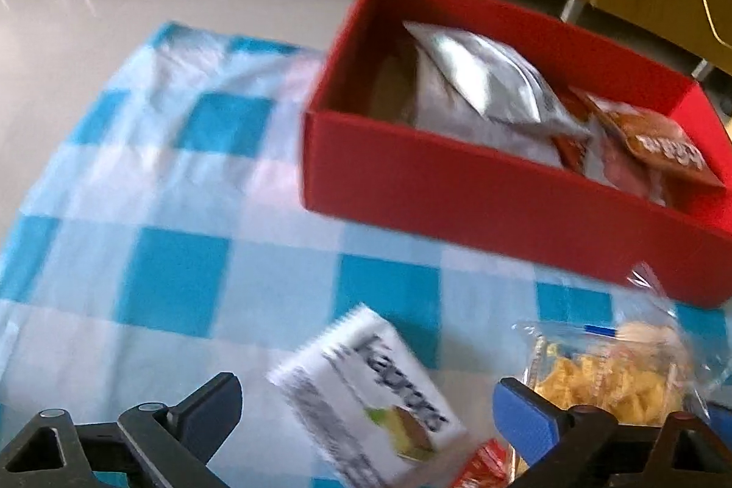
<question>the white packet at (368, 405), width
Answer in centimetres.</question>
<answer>5.7 cm</answer>
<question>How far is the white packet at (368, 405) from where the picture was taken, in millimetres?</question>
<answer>187 mm</answer>
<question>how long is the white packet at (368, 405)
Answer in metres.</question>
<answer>0.081 m</answer>
